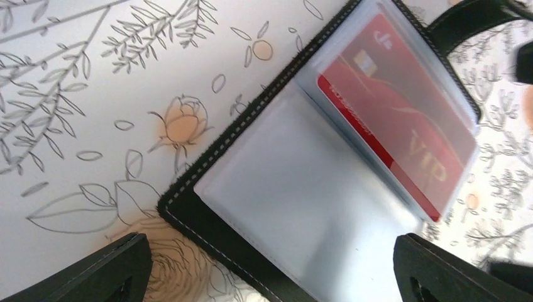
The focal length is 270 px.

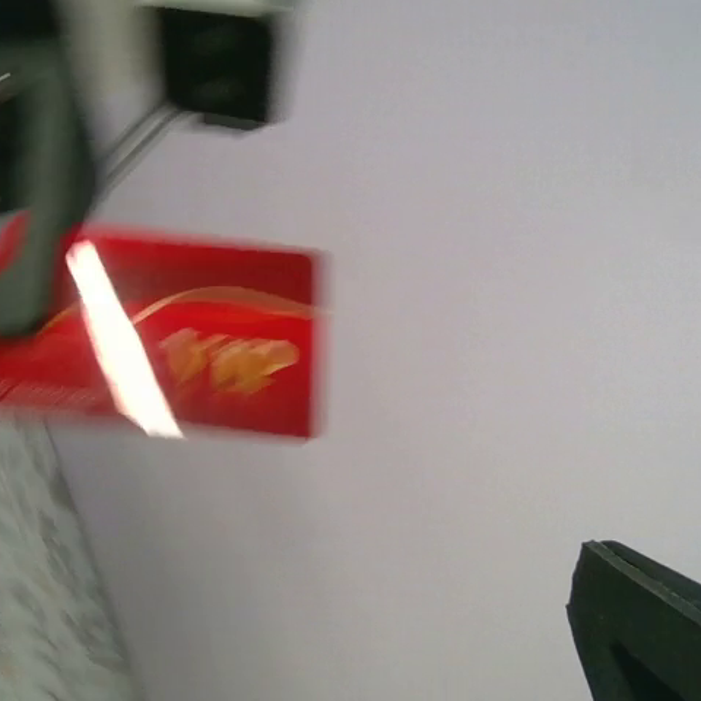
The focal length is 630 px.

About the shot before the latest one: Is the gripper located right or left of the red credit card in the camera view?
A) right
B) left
B
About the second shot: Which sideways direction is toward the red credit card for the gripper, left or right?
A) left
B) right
A
